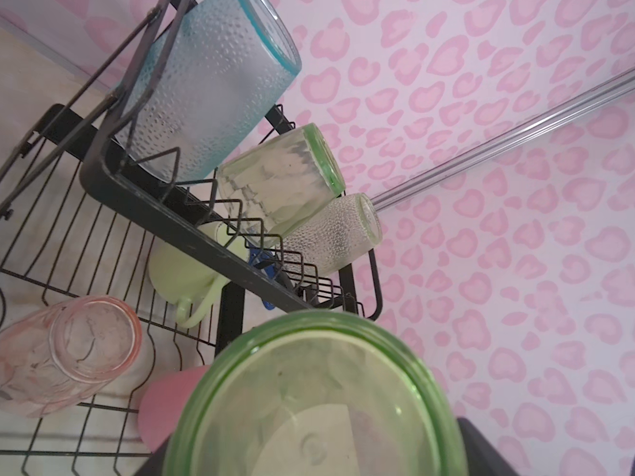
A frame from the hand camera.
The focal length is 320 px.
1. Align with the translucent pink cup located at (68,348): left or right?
Left.
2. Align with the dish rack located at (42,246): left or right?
Left.
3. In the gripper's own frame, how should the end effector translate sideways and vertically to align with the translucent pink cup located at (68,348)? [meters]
Left by 0.176 meters, then down by 0.069 meters.
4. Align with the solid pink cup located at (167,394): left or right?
Left.
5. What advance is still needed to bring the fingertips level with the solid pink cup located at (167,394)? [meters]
0.172 meters.
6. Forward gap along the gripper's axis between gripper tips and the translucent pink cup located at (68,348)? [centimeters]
11.5 centimeters.
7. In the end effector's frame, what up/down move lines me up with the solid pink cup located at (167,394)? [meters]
Down by 0.177 meters.
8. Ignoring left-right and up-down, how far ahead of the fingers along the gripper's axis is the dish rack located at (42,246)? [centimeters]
23.5 centimeters.
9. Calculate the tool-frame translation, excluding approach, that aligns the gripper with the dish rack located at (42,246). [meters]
Left by 0.279 meters, then down by 0.052 meters.
